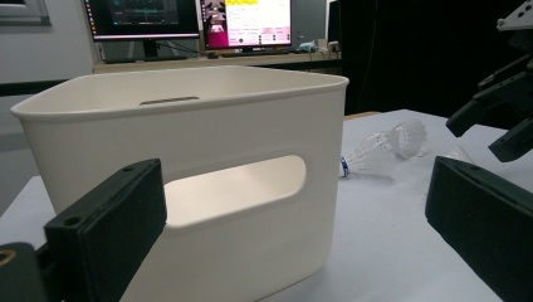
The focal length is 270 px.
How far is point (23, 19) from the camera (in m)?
1.106
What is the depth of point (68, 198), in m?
0.118
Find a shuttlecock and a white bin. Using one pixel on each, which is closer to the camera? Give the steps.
Shuttlecock: at (407, 135), depth ~ 42.5 cm
White bin: at (243, 140), depth ~ 13.9 cm
Depths: 13.9 < 42.5
Closer: white bin
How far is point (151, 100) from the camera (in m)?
0.347
